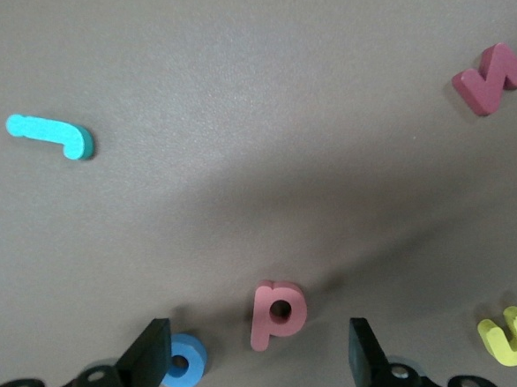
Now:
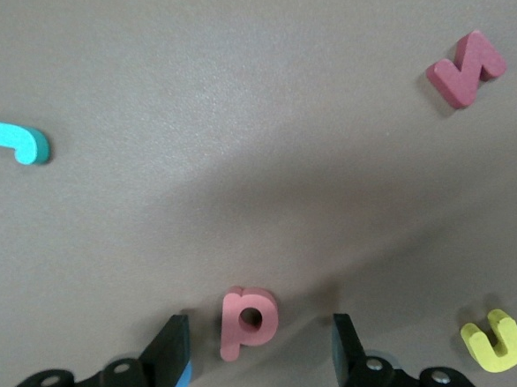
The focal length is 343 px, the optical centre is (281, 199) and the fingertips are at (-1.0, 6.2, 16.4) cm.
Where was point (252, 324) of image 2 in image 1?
[281, 316]
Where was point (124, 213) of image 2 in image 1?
[162, 208]
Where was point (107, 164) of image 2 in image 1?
[147, 160]
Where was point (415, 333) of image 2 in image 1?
[434, 327]
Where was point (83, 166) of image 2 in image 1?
[124, 162]
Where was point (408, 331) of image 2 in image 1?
[428, 326]
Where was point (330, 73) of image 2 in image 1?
[362, 79]
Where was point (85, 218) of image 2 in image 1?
[124, 211]
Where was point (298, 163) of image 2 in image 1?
[329, 163]
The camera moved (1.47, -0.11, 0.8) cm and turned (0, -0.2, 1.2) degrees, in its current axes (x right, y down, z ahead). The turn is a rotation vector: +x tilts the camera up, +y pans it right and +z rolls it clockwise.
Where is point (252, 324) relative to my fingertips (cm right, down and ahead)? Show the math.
Same point in image 1: (281, 316)
Lens distortion: small
With the camera's turn undone = (281, 316) rotated by (0, 0.2, -1.2) degrees = (285, 316)
Disparity in x = 285 - 252 = 33 px
Pixels from centre = 285 - 281 = 4 px
Depth = (focal length * move right - pixels from centre * move ahead) / disparity = (343 * 1.47 - 4 * 0.8) / 33 = (504.21 - 3.2) / 33 = 501.01 / 33 = 15.2 cm
Right of the camera = (x - centre x) * depth / focal length = (252 - 281) * 15.2 / 343 = -1.3 cm
Down from the camera = (y - centre y) * depth / focal length = (324 - 199) * 15.2 / 343 = 5.5 cm
Offset = (right, down, depth) - fingertips = (-1.3, 5.5, 15.2) - (-1.0, 6.2, 16.4) = (-0.3, -0.7, -1.2) cm
Is that point where the fingertips would close? yes
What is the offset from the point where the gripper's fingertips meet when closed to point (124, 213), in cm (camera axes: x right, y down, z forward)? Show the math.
Same point in image 1: (162, 208)
Lens distortion: small
With the camera's turn undone = (162, 208) rotated by (0, 0.2, -1.2) degrees = (164, 210)
Disparity in x = 164 - 124 = 40 px
Pixels from centre = 164 - 281 = -117 px
Depth = (focal length * move right - pixels from centre * move ahead) / disparity = (343 * 1.47 - (-117) * 0.8) / 40 = (504.21 - (-93.6)) / 40 = 597.81 / 40 = 14.9 cm
Right of the camera = (x - centre x) * depth / focal length = (124 - 281) * 14.9 / 343 = -6.8 cm
Down from the camera = (y - centre y) * depth / focal length = (213 - 199) * 14.9 / 343 = 0.6 cm
Offset = (right, down, depth) - fingertips = (-6.8, 0.6, 14.9) - (-1.0, 6.2, 16.4) = (-5.8, -5.6, -1.5) cm
Is that point where the fingertips would close? no
